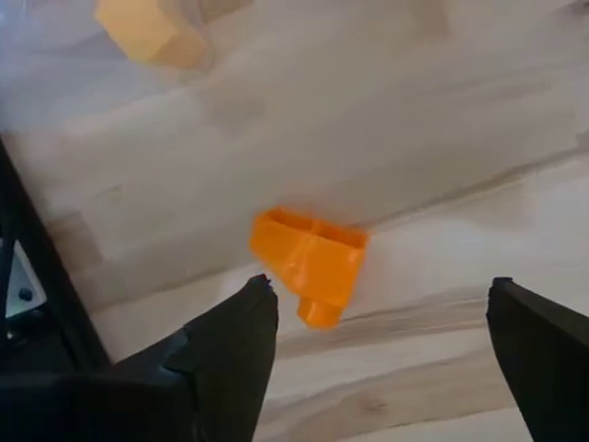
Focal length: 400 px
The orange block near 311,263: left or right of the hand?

Left

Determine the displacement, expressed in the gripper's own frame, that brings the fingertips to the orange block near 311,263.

Left 1.2 in, down 1.6 in, forward 4.0 in

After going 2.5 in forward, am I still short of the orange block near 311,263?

Yes

